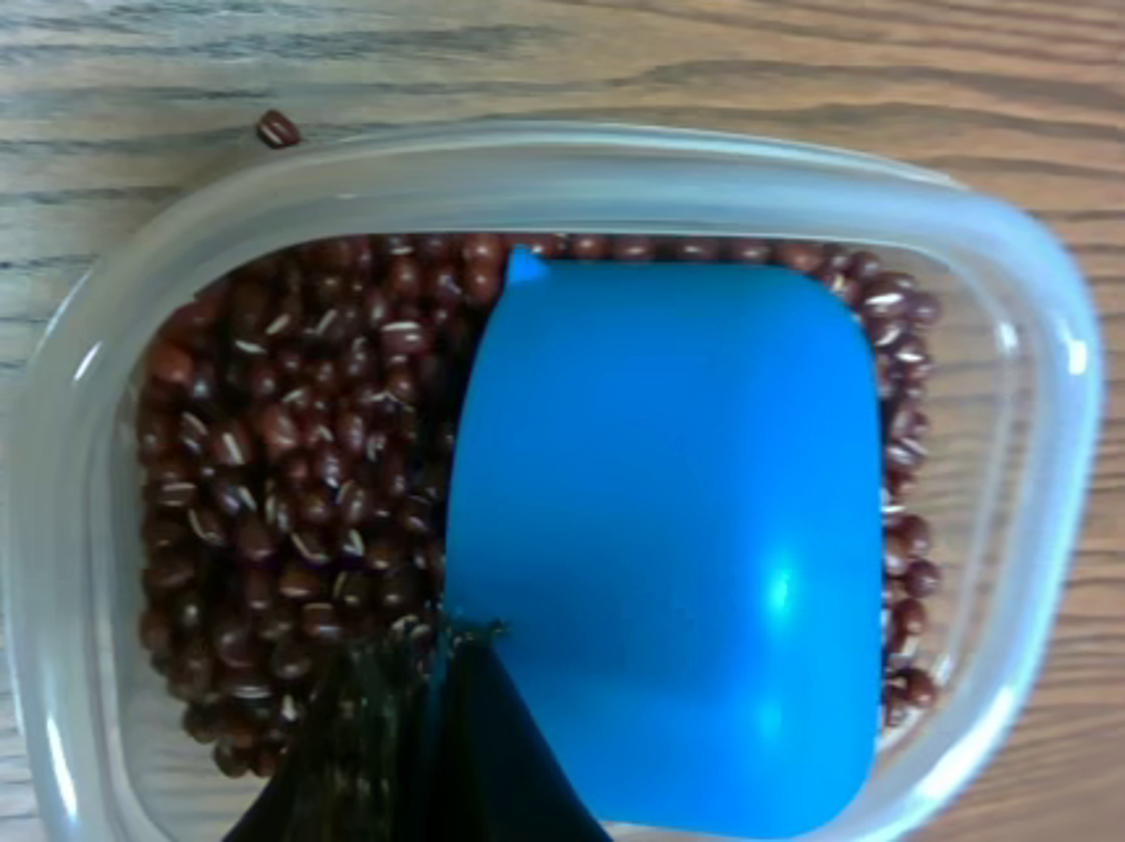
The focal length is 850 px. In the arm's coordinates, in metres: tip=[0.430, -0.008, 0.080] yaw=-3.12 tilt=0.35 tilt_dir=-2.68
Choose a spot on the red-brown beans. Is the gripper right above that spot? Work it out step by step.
Red-brown beans: at (287, 528)
Going straight down, the gripper lands at: (360, 525)
Error right in the image: about -0.011 m
Error up in the image: about 0.000 m
Image right, in the arm's axes = (cos(yaw), sin(yaw)) = (cos(-3.12), sin(-3.12)) = (-1.000, -0.022)
Image up, in the arm's axes = (-sin(yaw), cos(yaw)) = (0.022, -1.000)
Move = error right * image right + error up * image up = -0.011 * (-1.000, -0.022) + 0.000 * (0.022, -1.000) = (0.011, 0.000) m
New position = tip + move = (0.430, -0.008) + (0.011, 0.000) = (0.441, -0.008) m
Length of the move = sqrt(0.011^2 + 0.000^2) = 0.011 m
Lined up (within 0.02 m)? 0.011 < 0.02, so yes
